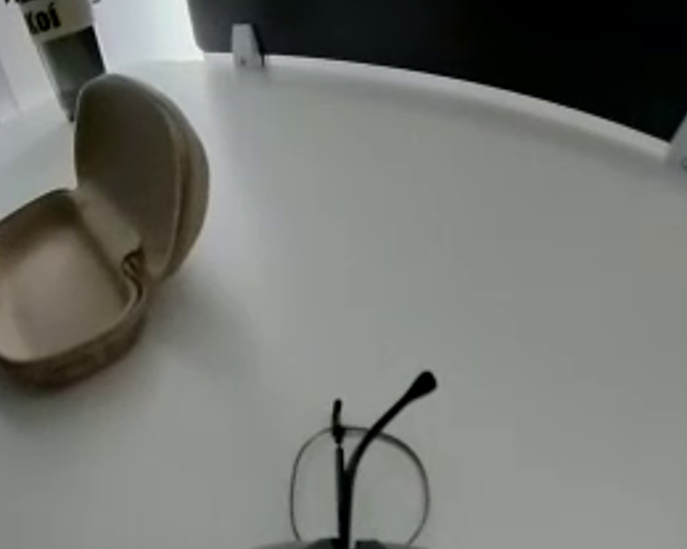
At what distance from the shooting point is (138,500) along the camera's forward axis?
12.6 centimetres

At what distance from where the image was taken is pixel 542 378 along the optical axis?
0.525 ft

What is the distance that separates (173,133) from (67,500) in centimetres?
16.5

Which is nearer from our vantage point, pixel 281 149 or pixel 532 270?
pixel 532 270

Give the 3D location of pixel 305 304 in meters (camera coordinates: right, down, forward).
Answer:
(-0.019, 0.015, 0.198)

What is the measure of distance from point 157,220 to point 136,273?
0.094 feet

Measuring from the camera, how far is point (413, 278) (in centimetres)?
21.0

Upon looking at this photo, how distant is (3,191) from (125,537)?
0.385 m

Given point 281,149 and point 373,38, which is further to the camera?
point 373,38

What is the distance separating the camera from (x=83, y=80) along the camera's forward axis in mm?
427

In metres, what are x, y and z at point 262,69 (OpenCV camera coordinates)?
(-0.110, -0.284, 0.529)

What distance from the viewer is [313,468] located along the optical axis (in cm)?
13.5

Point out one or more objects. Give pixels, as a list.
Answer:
- glasses (355, 476)

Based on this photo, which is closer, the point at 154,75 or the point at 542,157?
the point at 542,157

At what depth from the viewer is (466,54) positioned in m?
0.394

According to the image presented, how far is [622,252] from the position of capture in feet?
0.741

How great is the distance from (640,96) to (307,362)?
39.6 cm

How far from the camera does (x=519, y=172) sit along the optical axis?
29.6cm
